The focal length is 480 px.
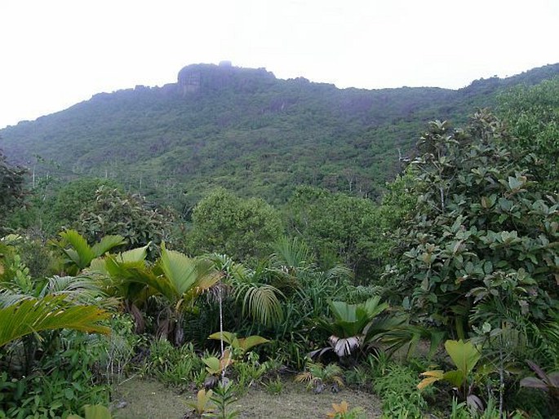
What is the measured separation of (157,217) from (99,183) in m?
13.7

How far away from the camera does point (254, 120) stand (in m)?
74.5

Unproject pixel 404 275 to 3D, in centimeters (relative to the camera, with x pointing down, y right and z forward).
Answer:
(72, 137, 524)

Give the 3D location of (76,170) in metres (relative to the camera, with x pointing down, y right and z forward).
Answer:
(-4.22, -22.12, 52.06)

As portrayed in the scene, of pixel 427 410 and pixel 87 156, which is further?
pixel 87 156

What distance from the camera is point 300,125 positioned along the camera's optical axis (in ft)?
225

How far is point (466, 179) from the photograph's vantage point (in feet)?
16.6

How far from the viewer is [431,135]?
544 centimetres

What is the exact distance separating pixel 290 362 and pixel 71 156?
200ft

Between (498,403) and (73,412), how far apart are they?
3337mm

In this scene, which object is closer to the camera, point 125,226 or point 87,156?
point 125,226

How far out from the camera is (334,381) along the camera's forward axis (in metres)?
4.38

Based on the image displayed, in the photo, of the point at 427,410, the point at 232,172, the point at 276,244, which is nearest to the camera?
the point at 427,410

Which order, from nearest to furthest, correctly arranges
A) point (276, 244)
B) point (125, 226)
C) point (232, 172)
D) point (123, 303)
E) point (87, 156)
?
point (123, 303)
point (276, 244)
point (125, 226)
point (232, 172)
point (87, 156)

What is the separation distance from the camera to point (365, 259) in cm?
1766

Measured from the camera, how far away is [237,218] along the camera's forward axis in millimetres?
15336

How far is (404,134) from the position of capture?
4456cm

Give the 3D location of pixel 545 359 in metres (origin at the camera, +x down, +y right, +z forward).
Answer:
(1.26, 2.23, 4.02)

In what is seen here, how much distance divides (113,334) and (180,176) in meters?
49.3

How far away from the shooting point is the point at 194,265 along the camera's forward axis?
16.6 ft

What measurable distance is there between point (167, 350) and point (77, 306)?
1.78 meters

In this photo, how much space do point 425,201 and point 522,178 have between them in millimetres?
1053
